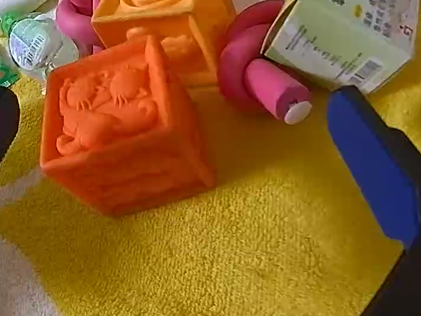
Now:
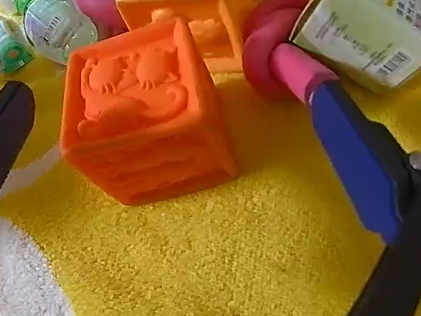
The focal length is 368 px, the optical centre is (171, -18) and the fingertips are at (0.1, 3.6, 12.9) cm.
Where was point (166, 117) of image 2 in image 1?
[139, 131]
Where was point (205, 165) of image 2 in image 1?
[182, 176]
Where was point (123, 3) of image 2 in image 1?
[98, 23]
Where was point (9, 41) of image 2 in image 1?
out of view
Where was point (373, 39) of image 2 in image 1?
[343, 50]
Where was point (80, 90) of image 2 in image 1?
[58, 107]
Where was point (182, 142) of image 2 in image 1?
[158, 155]
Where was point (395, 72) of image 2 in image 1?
[367, 80]
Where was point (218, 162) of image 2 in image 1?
[194, 173]
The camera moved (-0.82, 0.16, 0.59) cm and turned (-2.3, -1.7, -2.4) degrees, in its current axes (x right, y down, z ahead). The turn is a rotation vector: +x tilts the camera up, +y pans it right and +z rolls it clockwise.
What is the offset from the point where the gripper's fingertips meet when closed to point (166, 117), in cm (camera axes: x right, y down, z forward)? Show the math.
Match in image 1: (139, 131)
Lens distortion: too large to triangulate
Depth by eye ≈ 11.1 cm
Right of the camera = (x − centre x) × depth ÷ focal length = (166 − 171) × 11.1 ÷ 368 = -0.2 cm
Down from the camera = (y − centre y) × depth ÷ focal length = (117 − (-18)) × 11.1 ÷ 368 = 4.1 cm
Offset = (right, down, depth) − fingertips = (-0.2, 4.1, 11.1) − (0.1, 3.6, 12.9) = (-0.3, 0.5, -1.8) cm
Between the fingers? yes
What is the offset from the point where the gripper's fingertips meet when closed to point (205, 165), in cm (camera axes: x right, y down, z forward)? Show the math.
Match in image 1: (182, 176)
Lens distortion: too large to triangulate
Depth by eye ≈ 12.3 cm
Right of the camera ≈ 1.2 cm
Down from the camera ≈ 6.7 cm
Offset = (right, down, depth) − fingertips = (1.2, 6.7, 12.3) − (0.1, 3.6, 12.9) = (1.1, 3.1, -0.6) cm
Between the fingers? no
